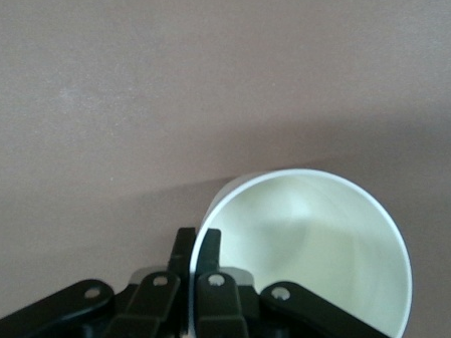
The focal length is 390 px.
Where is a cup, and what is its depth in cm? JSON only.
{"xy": [304, 227], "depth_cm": 20.3}
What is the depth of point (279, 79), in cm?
22.3
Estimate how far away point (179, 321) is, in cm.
12.2
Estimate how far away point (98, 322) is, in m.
0.107
